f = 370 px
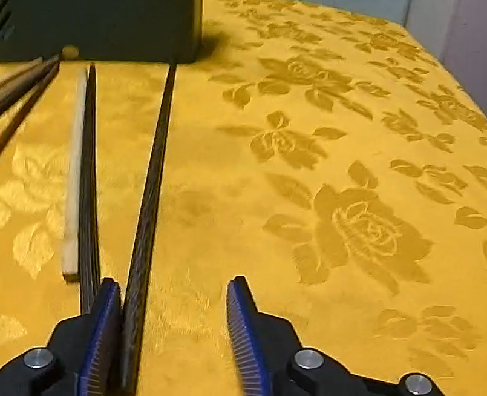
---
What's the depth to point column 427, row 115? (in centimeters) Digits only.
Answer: 27.5
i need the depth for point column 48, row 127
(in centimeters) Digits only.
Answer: 20.3
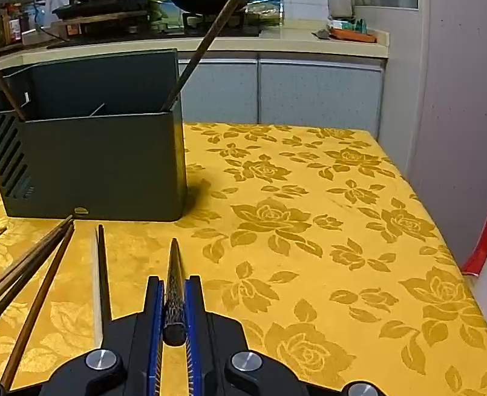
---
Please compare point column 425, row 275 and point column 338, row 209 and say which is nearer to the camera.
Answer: point column 425, row 275
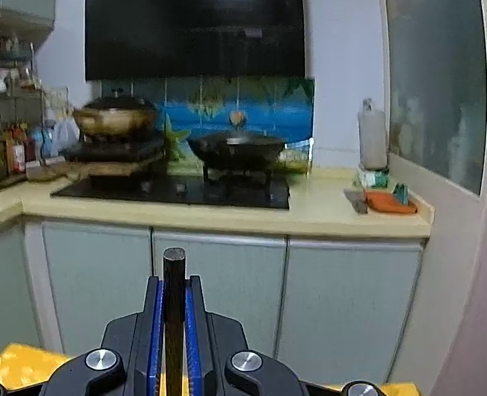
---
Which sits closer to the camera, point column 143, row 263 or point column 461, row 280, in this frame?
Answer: point column 461, row 280
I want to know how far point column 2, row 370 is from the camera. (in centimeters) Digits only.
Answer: 44.3
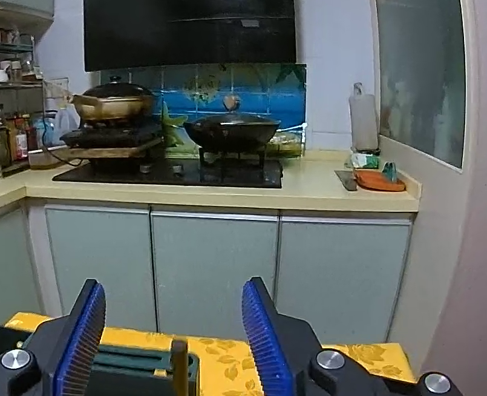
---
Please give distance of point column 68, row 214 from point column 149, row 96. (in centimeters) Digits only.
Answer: 48.6
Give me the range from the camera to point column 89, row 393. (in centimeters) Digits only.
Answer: 26.3
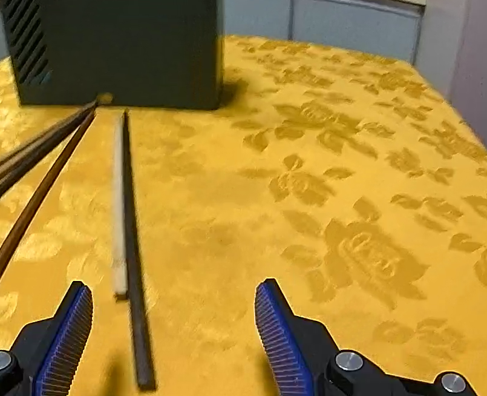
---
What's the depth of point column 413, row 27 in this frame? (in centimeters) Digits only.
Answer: 92.1
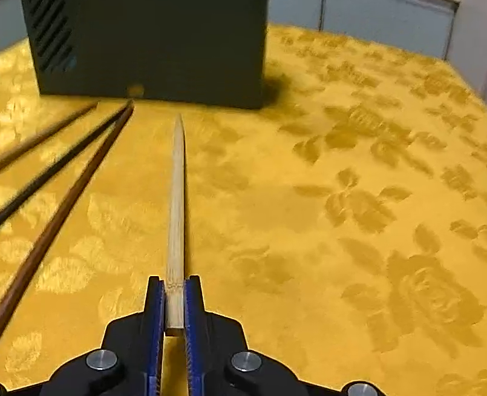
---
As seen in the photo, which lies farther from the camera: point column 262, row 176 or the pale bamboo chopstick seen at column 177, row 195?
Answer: point column 262, row 176
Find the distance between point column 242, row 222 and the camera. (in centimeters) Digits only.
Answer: 19.9
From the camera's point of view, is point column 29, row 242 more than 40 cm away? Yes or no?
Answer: No.
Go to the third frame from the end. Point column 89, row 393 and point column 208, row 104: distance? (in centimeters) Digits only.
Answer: 133.8
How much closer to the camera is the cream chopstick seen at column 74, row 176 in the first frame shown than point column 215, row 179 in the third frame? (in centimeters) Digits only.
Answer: 111.4
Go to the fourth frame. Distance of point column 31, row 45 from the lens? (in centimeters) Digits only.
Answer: 136.5
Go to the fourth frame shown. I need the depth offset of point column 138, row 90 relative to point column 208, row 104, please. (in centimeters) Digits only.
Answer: -26.3
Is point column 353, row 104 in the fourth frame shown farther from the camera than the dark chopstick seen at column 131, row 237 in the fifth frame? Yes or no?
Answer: Yes.
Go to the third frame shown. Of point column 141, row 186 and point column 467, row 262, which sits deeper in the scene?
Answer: point column 141, row 186
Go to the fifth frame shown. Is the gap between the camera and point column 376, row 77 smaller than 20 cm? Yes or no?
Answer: No.
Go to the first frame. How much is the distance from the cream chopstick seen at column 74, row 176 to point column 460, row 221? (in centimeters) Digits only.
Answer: 20.8
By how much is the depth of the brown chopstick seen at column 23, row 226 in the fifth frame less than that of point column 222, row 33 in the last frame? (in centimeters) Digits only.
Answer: 6.9
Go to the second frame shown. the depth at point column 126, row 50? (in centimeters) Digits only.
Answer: 105.5
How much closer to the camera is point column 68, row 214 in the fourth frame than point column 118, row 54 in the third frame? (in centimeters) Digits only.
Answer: 22.6
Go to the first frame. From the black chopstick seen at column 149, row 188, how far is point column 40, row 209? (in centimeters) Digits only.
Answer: 5.2
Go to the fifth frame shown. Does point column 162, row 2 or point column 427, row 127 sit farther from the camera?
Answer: point column 427, row 127
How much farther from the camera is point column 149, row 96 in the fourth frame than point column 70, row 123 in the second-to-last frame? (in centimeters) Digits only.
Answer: 94.0
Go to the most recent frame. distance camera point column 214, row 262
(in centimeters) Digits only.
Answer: 17.6
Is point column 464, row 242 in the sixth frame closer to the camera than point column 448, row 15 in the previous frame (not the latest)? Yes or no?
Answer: Yes.
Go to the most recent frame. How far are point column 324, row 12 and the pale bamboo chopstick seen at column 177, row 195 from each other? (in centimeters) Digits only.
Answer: 93.1
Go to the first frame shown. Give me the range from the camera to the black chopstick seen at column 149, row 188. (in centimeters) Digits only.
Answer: 17.1
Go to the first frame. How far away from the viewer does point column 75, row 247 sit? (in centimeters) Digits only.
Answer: 13.7
